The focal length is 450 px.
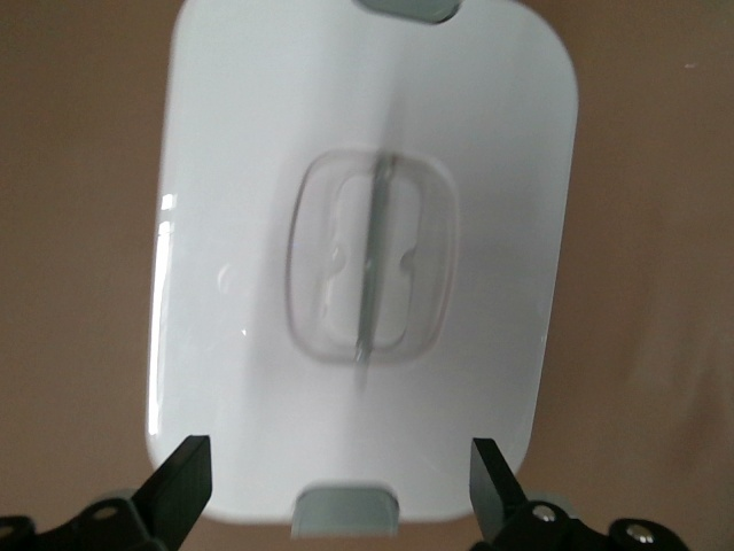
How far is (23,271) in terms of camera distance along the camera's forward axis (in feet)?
1.173

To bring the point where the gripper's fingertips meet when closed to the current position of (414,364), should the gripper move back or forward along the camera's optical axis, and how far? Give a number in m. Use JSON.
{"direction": "forward", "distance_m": 0.104}

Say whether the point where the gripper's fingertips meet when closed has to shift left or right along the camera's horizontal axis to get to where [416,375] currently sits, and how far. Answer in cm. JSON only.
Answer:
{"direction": "right", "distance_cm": 3.8}

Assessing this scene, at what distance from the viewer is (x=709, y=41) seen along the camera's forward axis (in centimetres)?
44.5

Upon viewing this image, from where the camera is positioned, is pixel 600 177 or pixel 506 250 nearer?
pixel 506 250

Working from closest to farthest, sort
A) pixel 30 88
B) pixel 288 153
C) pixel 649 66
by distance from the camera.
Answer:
pixel 288 153 < pixel 30 88 < pixel 649 66

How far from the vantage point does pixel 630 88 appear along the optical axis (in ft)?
1.426

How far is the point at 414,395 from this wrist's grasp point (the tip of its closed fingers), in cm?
11.3

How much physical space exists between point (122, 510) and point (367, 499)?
0.192 m

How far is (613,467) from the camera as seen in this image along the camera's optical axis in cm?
47.9

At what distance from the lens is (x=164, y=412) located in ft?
0.801

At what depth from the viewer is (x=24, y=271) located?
14.09 inches

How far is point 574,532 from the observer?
0.328 feet

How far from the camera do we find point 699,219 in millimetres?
466

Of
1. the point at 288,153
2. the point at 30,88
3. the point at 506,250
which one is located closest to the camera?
the point at 288,153

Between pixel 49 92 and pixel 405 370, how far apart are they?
0.349m

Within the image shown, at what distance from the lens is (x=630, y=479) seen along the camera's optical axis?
1.595 feet

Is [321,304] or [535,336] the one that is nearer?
[321,304]

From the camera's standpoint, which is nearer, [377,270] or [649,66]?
[377,270]

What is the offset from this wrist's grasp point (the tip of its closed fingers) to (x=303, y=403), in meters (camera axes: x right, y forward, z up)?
(-0.029, 0.095, -0.010)

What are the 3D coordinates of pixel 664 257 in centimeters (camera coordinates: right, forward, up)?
(30.9, 46.4, 2.4)

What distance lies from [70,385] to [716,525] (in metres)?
0.700

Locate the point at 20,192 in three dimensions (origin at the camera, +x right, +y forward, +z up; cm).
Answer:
(-27.9, 35.1, 7.0)

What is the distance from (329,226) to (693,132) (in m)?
0.426

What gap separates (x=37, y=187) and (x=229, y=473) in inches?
11.01

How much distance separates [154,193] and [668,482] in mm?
610

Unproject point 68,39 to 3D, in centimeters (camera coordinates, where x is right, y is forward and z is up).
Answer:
(-23.6, 34.5, 18.8)
